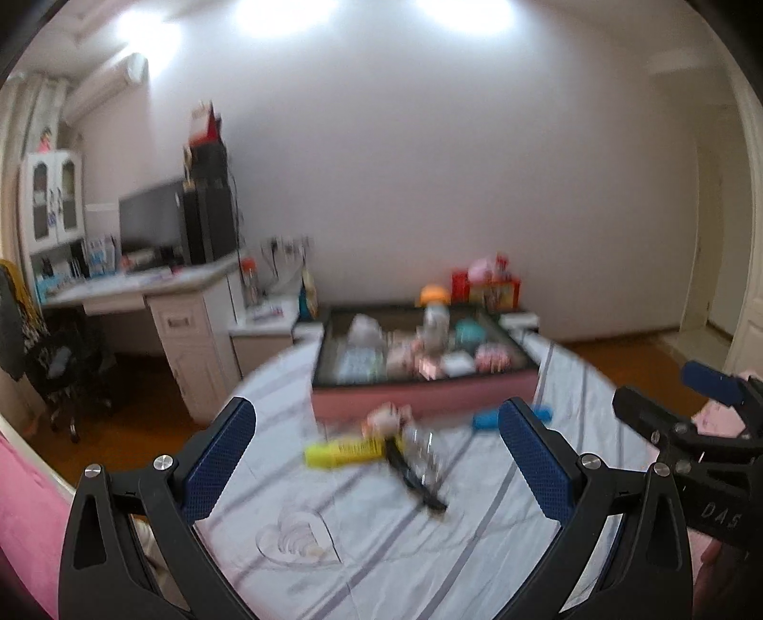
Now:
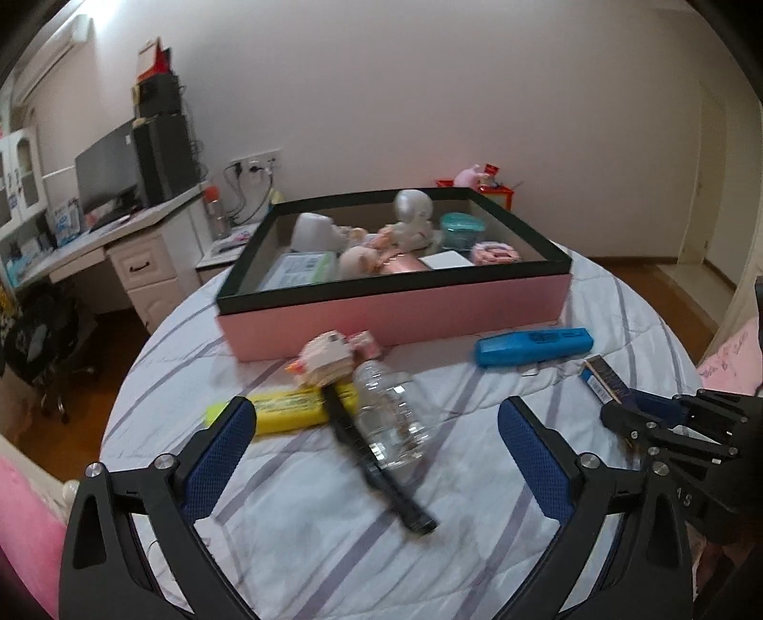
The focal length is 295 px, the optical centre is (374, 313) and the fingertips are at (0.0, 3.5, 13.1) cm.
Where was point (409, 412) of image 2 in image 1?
[433, 453]
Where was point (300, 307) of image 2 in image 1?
[367, 392]
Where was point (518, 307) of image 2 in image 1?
[502, 395]
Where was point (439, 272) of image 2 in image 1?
[453, 378]
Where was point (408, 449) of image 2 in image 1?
[432, 471]
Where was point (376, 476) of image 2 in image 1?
[414, 482]
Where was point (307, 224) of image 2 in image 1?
[361, 325]
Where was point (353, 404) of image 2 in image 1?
[400, 447]
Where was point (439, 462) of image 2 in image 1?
[448, 481]
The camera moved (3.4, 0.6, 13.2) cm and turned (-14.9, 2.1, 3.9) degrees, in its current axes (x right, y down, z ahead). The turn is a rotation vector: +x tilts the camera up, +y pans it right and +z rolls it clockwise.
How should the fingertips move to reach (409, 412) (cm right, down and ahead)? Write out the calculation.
In image 1: (433, 453)
Lens distortion: too large to triangulate
Depth by eye ≈ 14.2 cm
Right of the camera ≈ 1.8 cm
Down from the camera ≈ 5.0 cm
Offset = (right, down, depth) − fingertips = (1.8, 5.0, 14.2) − (0.0, 3.5, 13.1) = (1.8, 1.5, 1.1) cm
Is that point where the fingertips would close? maybe
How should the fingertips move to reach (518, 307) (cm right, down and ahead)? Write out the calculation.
In image 1: (502, 395)
Lens distortion: too large to triangulate
Depth by eye ≈ 20.9 cm
Right of the camera ≈ 11.2 cm
Down from the camera ≈ -0.5 cm
Offset = (right, down, depth) − fingertips = (11.2, -0.5, 20.9) − (0.0, 3.5, 13.1) = (11.2, -4.0, 7.8) cm
Is that point where the fingertips would close? no
